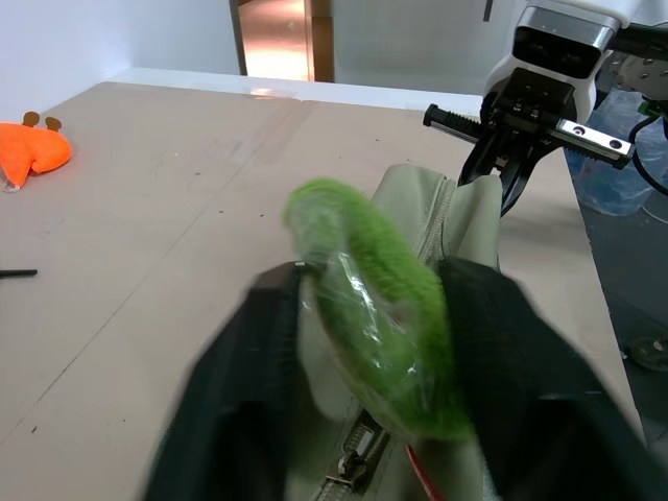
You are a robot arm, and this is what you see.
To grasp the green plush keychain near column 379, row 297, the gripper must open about 3 cm.
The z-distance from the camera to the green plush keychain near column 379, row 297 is 10 cm.
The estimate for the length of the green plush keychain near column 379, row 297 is 7 cm.
